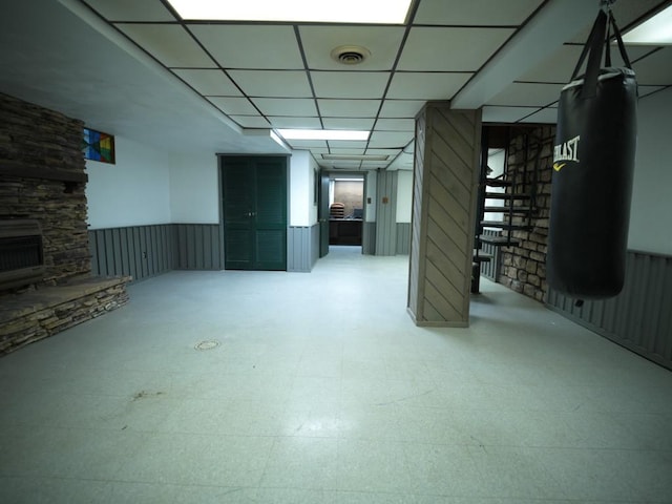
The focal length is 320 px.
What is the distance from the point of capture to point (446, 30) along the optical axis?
80.1 inches

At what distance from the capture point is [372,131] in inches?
179

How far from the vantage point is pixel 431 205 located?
11.3 ft

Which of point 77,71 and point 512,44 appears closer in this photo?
point 512,44

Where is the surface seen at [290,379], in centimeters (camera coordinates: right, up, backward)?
(-35, -96, -240)

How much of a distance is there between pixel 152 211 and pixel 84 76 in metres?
3.51

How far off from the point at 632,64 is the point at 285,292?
442cm

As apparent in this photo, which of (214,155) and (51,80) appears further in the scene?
(214,155)

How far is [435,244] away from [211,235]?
4.70 metres

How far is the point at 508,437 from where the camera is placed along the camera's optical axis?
1818mm

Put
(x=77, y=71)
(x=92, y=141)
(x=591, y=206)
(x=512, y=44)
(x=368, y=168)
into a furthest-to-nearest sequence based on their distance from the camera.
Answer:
(x=368, y=168) > (x=92, y=141) > (x=77, y=71) > (x=512, y=44) > (x=591, y=206)

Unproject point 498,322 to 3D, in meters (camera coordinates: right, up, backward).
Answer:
(1.91, -0.84, -3.74)

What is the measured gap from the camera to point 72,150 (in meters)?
3.95

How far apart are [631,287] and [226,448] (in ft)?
12.4

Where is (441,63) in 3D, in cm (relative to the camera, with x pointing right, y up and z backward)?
(82, 146, -246)

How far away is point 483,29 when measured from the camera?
79.0 inches

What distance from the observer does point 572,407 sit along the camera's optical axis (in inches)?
82.8

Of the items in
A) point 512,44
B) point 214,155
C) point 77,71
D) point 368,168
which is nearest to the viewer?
point 512,44

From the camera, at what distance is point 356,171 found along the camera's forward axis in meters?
9.03

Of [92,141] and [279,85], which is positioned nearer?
[279,85]

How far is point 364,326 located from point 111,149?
4.60 metres

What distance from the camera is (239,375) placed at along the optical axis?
246 cm

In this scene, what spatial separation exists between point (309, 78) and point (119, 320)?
3279mm
